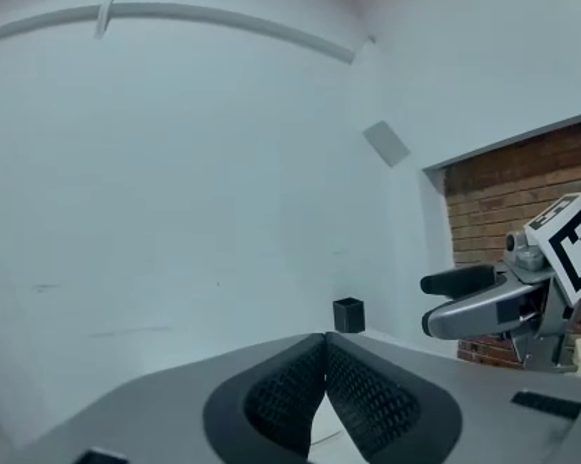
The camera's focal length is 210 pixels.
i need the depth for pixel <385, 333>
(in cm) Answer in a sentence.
From where the picture was taken, pixel <385, 333> is about 90.5 cm away.
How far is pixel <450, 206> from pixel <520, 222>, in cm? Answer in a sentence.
distance from pixel <450, 206> to pixel <520, 222> is roughly 35.7 cm
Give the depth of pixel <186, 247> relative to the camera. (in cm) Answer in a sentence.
Pixel <186, 247> has a depth from the camera of 66.8 cm.
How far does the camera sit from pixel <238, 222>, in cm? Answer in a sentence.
The range from the camera to pixel <238, 222> is 73.4 cm.
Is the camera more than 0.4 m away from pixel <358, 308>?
Yep
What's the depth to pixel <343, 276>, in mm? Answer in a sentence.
The range from the camera to pixel <343, 276> is 858 mm.
